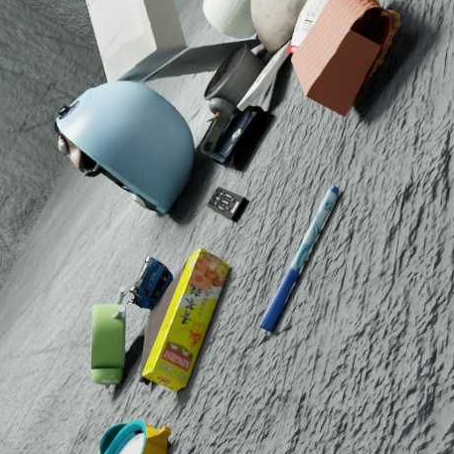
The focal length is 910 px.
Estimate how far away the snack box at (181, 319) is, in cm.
94.8
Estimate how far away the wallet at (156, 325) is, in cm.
103.2
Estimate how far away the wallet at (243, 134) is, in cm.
120.7
